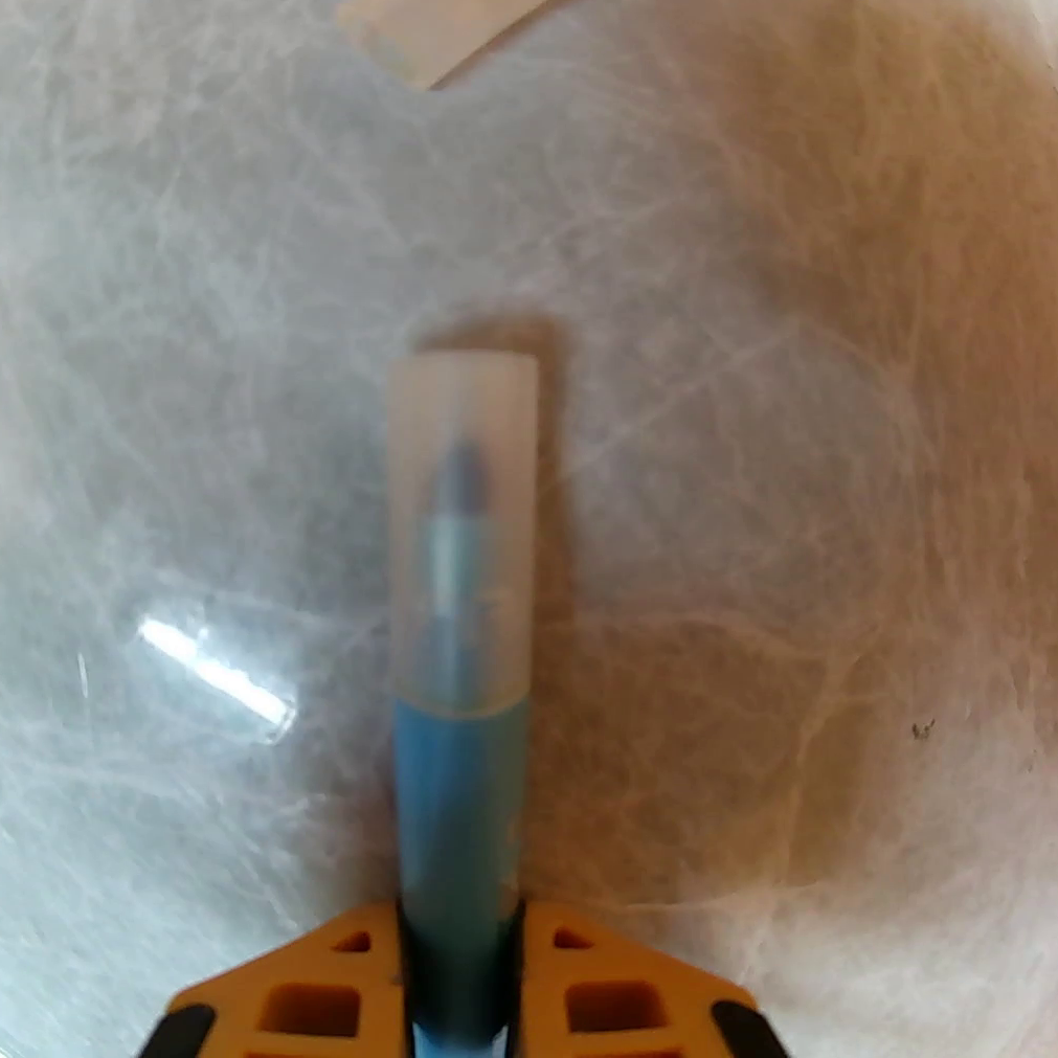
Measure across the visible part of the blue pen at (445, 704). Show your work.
Real span ≈ 1.4 cm
Edge pixels: (396, 704), (526, 704)
Span in the image = 526 − 396 = 130 px
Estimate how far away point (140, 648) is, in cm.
8.5
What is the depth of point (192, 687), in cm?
8.5
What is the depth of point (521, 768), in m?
0.078
